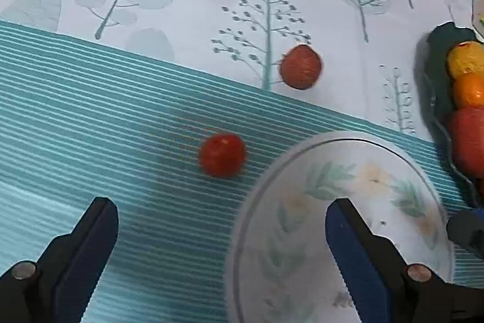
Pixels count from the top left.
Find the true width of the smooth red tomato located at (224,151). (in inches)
1.1 in.
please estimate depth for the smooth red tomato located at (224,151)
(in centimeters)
19.3 cm.
